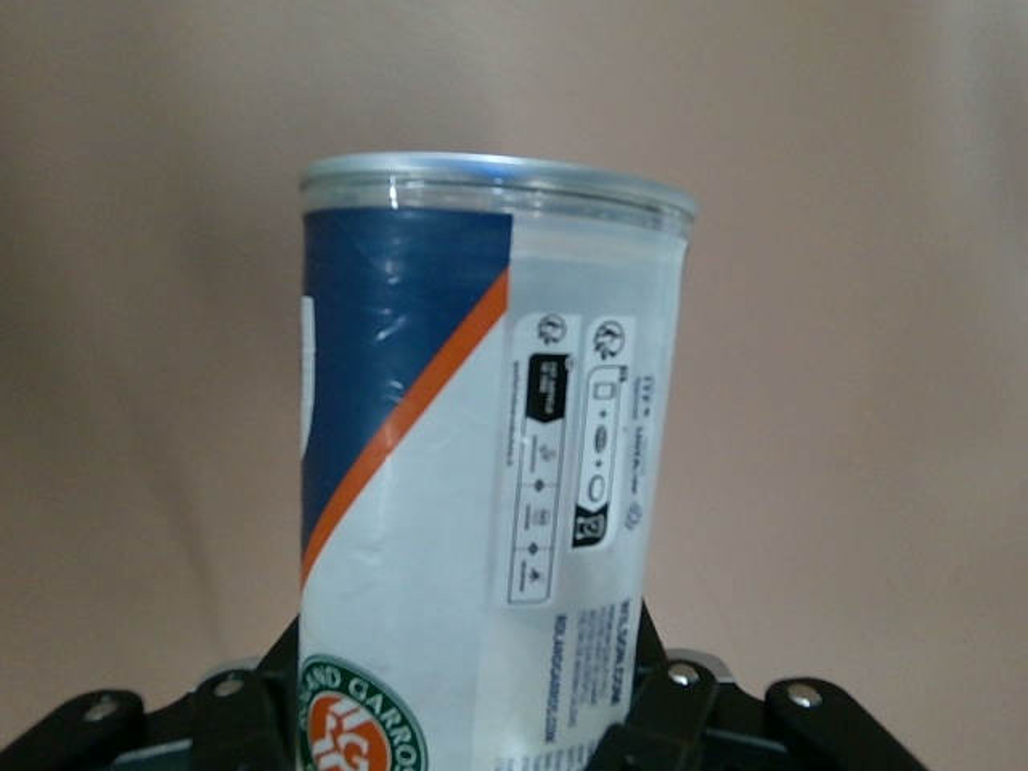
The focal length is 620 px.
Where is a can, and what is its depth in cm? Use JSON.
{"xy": [490, 296], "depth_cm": 9.2}
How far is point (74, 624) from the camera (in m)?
0.271
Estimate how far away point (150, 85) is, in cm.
27.0
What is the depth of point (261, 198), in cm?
27.3
